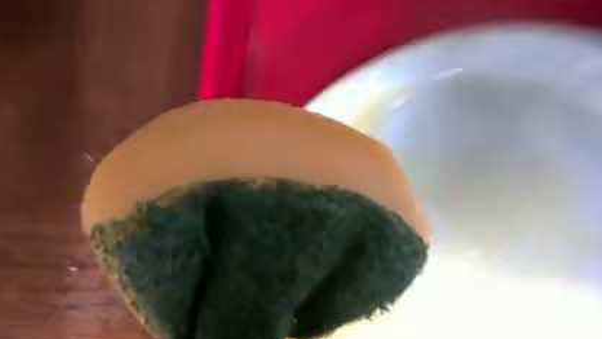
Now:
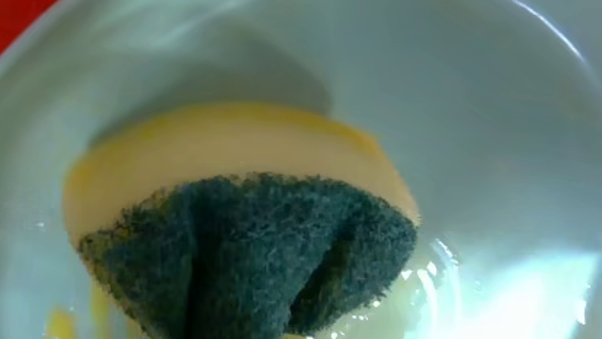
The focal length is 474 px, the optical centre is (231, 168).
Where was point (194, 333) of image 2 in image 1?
on the gripper
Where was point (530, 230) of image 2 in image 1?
out of view
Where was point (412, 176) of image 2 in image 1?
[532, 173]
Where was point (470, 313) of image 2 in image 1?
[574, 285]
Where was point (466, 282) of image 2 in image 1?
[571, 260]
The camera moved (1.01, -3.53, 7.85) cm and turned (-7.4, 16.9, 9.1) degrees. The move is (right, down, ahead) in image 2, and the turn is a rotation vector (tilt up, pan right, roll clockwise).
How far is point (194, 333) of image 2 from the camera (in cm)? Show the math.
Match in image 1: it moves with the camera, so can't triangulate
Depth by eye ≈ 7.4 cm
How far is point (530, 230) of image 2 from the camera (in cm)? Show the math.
Match in image 1: out of view, so can't triangulate
Depth by eye ≈ 11.9 cm
